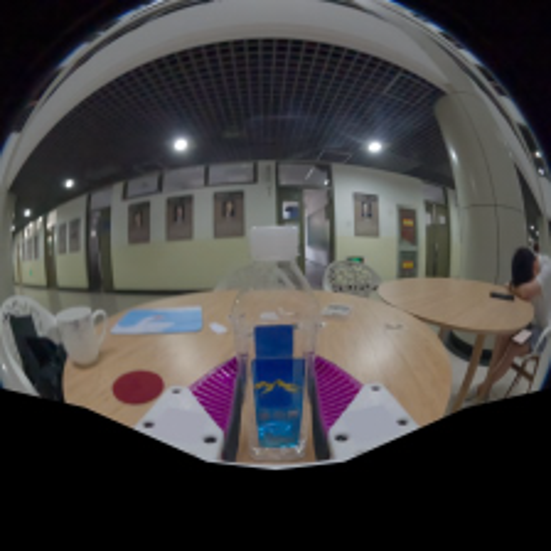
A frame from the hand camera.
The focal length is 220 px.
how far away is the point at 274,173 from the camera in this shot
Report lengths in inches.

About 153.4 inches from the camera.

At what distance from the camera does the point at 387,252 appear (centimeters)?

Looks like 436.9 centimeters.

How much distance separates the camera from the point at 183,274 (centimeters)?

Approximately 416.7 centimeters.

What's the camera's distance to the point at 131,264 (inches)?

Looks like 161.3 inches.

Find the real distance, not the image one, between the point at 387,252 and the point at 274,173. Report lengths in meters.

It's about 2.972 meters.

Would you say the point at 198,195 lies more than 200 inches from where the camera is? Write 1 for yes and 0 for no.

0

